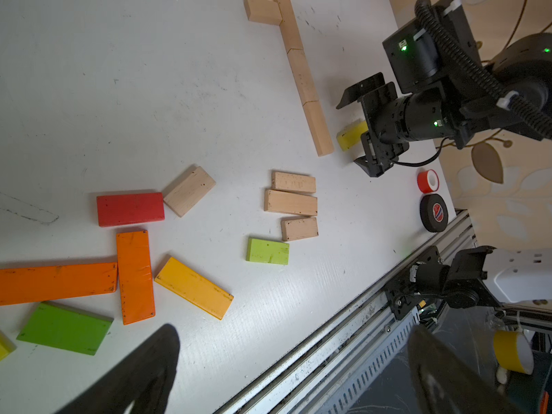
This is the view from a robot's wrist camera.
<question>What's the range from the camera to pixel x=219, y=61, in m? Tell me briefly.</question>
<answer>About 0.348 m.</answer>
<question>Give me the direct distance from pixel x=515, y=356 to pixel x=284, y=187. Answer in m. Tell me briefly.</question>
<answer>My estimate is 0.716 m.</answer>
<question>Estimate the distance from the camera to pixel x=538, y=397. Answer in m. Tell me briefly.</question>
<answer>About 0.480 m from the camera.</answer>
<question>Depth to pixel x=550, y=133, please. Answer in m. Tell me briefly.</question>
<answer>0.180 m or so.</answer>
<question>Can you estimate how far pixel x=219, y=61 is from pixel x=538, y=397, in m? Tell me briefly.</question>
<answer>Roughly 0.923 m in a straight line.</answer>
<question>what depth is pixel x=46, y=301 at
Answer in m. Tell me briefly.</question>
<answer>About 0.233 m from the camera.</answer>
<question>Which one is closer up, pixel x=284, y=187 or pixel x=515, y=356? Tell me briefly.</question>
<answer>Pixel x=284, y=187 is nearer.</answer>
<question>what is distance of pixel x=97, y=349 to the camera
Answer in m. Tell me briefly.</question>
<answer>The depth is 0.236 m.</answer>
